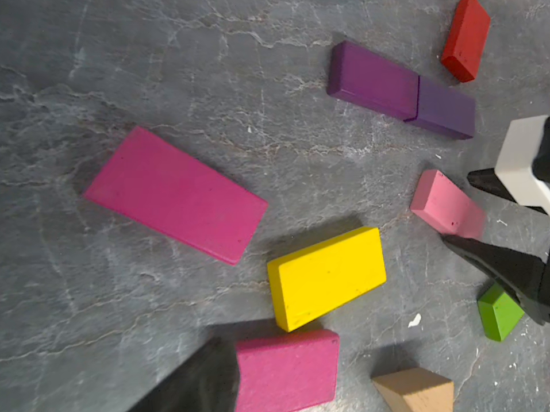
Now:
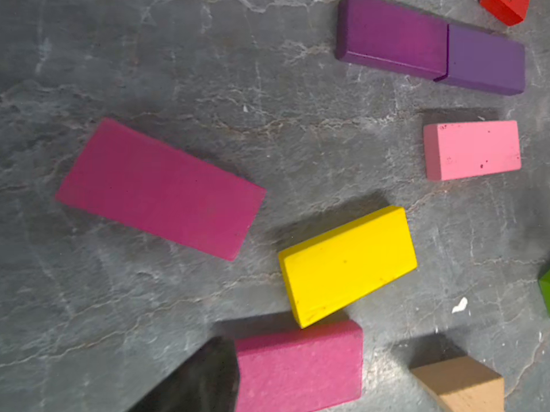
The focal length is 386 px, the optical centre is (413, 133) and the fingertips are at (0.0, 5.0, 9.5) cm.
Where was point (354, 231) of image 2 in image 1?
[337, 245]
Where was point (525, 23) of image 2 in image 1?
[475, 81]
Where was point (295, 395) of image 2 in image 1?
[278, 395]
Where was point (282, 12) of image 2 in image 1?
[286, 49]
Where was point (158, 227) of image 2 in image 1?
[173, 229]
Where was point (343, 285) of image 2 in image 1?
[325, 293]
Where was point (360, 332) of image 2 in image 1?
[336, 338]
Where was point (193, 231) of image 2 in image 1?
[204, 234]
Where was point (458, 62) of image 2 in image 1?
[425, 108]
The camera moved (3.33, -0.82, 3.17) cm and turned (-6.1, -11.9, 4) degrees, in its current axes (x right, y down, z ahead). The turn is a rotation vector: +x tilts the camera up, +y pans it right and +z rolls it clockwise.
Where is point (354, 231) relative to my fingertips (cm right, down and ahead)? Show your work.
Same point in image 1: (337, 245)
Lens distortion: small
Corrected for the turn = (337, 245) rotated by (6.1, 11.9, -4) degrees = (425, 202)
Parallax in x = 425 - 354 = 71 px
Pixels from centre = 425 - 413 = 12 px
Depth = (focal length × move right - pixels from centre × move ahead) / parallax = (386 × 3.33 - 12 × 3.17) / 71 = (1285.38 - 38.04) / 71 = 1247.34 / 71 = 17.6 cm
Right of the camera ≈ -2.7 cm
Down from the camera ≈ 4.2 cm
Offset = (right, down, depth) - fingertips = (-2.7, 4.2, 17.6) - (0.0, 5.0, 9.5) = (-2.7, -0.8, 8.1) cm
Would closing now pinch that exact spot? no
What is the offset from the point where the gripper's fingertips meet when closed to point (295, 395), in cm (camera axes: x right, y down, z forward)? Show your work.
Same point in image 1: (278, 395)
Lens distortion: small
Corrected for the turn = (278, 395) rotated by (6.1, 11.9, -4) degrees = (383, 335)
Parallax in x = 383 - 295 = 88 px
Pixels from centre = 383 - 413 = -30 px
Depth = (focal length × move right - pixels from centre × move ahead) / parallax = (386 × 3.33 - (-30) × 3.17) / 88 = (1285.38 - (-95.1)) / 88 = 1380.48 / 88 = 15.7 cm
Right of the camera ≈ -4.8 cm
Down from the camera ≈ 9.9 cm
Offset = (right, down, depth) - fingertips = (-4.8, 9.9, 15.7) - (0.0, 5.0, 9.5) = (-4.8, 4.9, 6.2) cm
Would closing now pinch that exact spot? no
